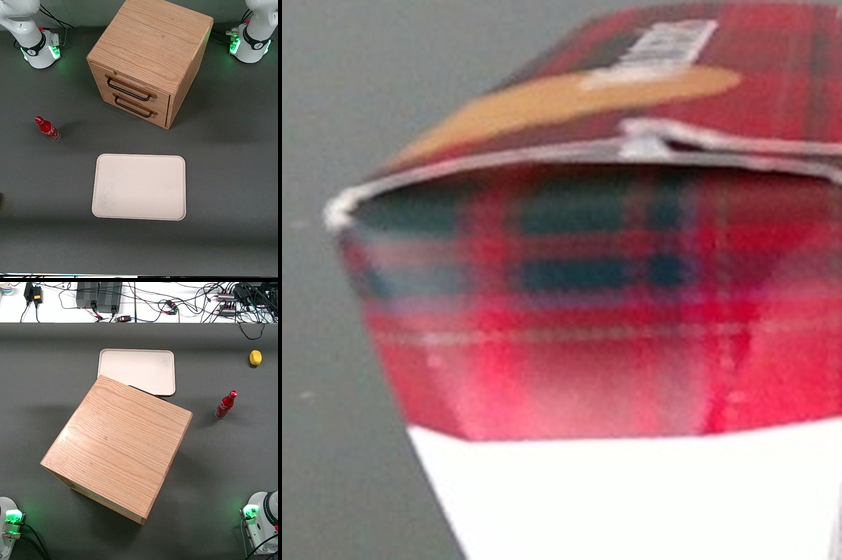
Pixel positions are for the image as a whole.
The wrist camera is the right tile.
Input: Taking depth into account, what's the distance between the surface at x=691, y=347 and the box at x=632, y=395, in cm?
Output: 0.6 centimetres
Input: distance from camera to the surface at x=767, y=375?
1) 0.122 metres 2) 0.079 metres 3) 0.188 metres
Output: 2
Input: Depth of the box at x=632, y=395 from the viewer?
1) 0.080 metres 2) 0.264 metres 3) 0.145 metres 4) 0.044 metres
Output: 1
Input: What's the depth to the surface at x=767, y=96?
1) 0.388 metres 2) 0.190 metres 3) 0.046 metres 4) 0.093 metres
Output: 4
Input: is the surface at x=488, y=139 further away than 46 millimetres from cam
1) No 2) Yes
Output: 2
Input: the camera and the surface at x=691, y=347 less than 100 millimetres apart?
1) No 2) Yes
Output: 2
